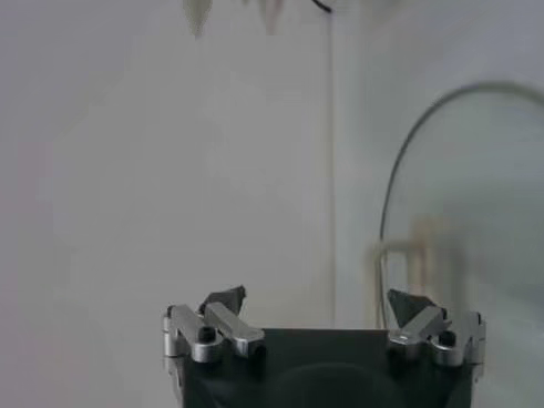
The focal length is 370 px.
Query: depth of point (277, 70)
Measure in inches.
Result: about 23.8 inches
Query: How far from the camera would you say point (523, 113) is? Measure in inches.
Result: about 7.9 inches
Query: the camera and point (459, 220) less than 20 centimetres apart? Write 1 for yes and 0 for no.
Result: 0
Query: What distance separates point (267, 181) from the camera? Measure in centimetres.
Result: about 61.6 centimetres
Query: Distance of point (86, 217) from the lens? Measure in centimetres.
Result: about 59.8 centimetres
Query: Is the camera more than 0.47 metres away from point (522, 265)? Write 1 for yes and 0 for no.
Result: 0
